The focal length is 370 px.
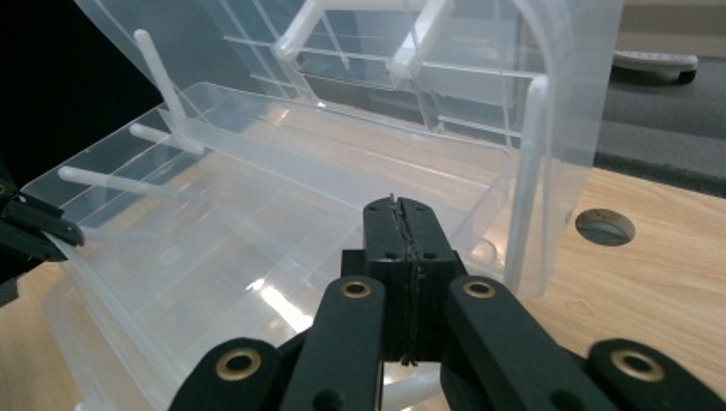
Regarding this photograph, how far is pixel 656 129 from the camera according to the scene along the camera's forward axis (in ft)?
4.25

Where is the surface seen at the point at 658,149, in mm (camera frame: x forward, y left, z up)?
(1224, -987, 189)

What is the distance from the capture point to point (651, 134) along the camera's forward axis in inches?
50.53

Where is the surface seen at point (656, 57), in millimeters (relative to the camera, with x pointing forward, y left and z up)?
(1447, -1158, 586)

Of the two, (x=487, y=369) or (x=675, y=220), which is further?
(x=675, y=220)

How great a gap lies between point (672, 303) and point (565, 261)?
7.9 centimetres

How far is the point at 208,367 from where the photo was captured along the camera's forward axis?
57 millimetres

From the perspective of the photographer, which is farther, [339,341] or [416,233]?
[416,233]

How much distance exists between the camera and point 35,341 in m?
0.39

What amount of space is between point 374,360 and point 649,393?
3.9 cm

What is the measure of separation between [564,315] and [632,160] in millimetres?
1202

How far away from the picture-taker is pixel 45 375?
1.174ft

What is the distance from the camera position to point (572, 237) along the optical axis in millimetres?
350

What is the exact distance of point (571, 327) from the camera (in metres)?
0.29

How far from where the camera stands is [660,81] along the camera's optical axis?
1.49 meters

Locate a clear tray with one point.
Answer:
(283, 197)

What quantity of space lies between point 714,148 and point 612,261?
1270 mm

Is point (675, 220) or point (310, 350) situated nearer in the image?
point (310, 350)
